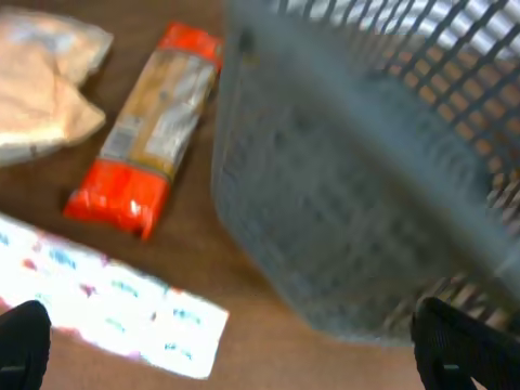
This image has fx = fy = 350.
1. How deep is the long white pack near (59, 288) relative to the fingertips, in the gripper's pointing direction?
13.5 centimeters
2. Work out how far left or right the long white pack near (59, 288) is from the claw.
13.9 centimeters to the left
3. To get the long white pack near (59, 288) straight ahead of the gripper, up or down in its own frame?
down
